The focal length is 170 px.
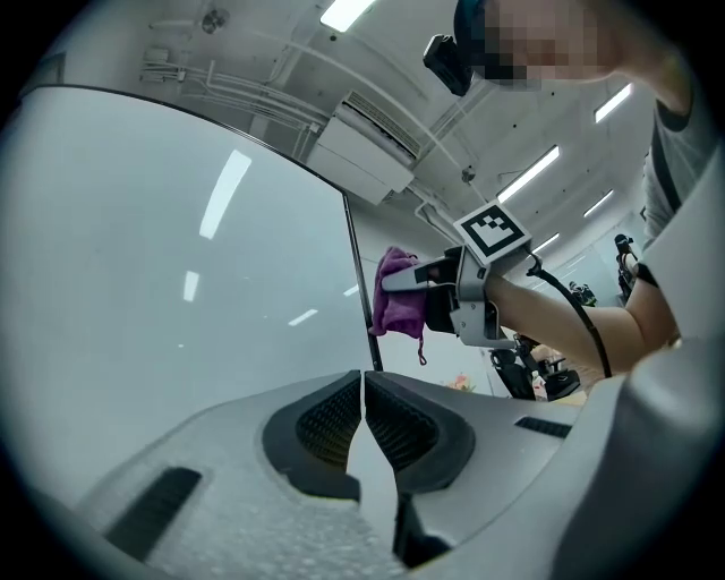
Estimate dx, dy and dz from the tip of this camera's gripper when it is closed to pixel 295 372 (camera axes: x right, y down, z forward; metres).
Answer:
(-0.084, 0.044, 0.065)

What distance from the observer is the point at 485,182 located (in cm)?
235.9

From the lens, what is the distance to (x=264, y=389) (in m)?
0.144

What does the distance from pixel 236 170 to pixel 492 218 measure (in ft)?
1.325

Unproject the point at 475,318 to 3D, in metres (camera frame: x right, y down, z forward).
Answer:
(0.126, 0.037, 0.170)

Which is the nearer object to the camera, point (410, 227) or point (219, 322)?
point (219, 322)

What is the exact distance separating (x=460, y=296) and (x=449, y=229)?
2.451 m

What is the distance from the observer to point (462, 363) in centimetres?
163.3

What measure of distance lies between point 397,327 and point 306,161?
1.940m

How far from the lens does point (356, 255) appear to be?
0.368m

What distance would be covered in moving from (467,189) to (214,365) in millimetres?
3600

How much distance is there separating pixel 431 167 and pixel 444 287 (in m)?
2.780

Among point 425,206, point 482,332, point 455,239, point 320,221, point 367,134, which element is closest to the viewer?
point 482,332

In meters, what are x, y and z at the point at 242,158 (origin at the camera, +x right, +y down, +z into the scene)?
(-0.240, -0.259, 0.256)

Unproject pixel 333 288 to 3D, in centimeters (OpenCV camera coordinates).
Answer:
(-4.7, 0.4, 28.0)

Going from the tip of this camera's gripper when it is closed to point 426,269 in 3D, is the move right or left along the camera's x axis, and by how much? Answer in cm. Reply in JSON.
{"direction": "right", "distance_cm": 7.2}

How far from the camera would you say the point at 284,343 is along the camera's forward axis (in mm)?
184

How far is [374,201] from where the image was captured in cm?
174.5

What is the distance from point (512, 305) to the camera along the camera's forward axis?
16.1cm

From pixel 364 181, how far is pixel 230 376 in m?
1.799

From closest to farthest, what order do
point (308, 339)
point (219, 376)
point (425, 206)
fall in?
point (219, 376) → point (308, 339) → point (425, 206)

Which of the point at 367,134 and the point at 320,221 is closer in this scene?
the point at 320,221

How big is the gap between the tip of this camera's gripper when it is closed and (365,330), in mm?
174

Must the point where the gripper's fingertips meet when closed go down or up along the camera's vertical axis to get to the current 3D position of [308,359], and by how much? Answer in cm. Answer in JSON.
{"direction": "down", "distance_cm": 3.6}

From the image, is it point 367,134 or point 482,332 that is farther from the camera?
point 367,134

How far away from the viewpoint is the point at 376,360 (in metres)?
0.265

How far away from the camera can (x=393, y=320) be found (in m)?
0.230
